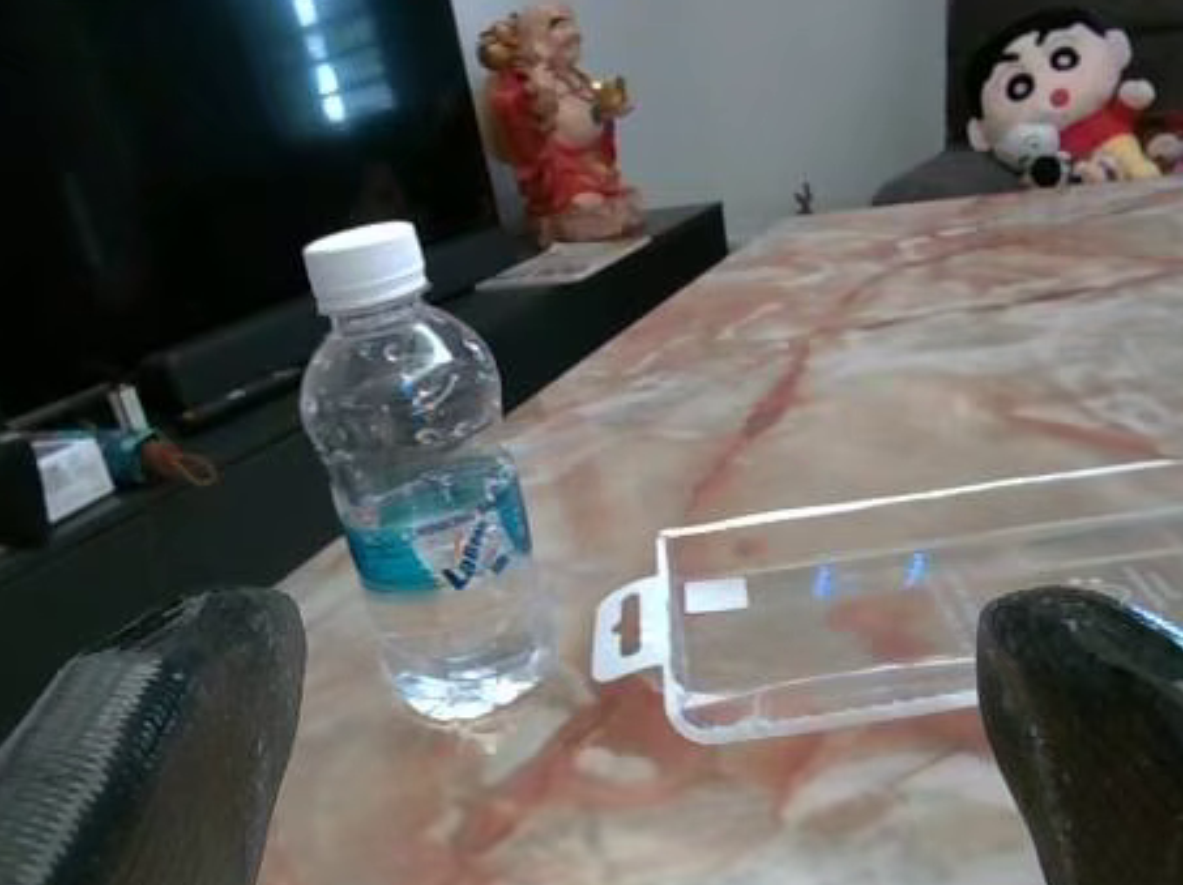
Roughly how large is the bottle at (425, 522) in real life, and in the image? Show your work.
Real size ≈ 13.1 cm
Opposite edges: (366, 229), (465, 715)
Apparent size = √((465 - 366)² + (715 - 229)²) = 496 px
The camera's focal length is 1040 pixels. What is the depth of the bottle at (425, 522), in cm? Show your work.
Distance = focal length · real size / apparent size = 1040 · 13.1 / 496 = 27.5 cm
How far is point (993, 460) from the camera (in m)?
0.366
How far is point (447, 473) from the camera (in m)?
0.263
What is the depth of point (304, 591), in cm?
38.7
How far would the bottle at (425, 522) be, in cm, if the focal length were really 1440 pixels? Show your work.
Distance = focal length · real size / apparent size = 1440 · 13.1 / 496 = 38.0 cm
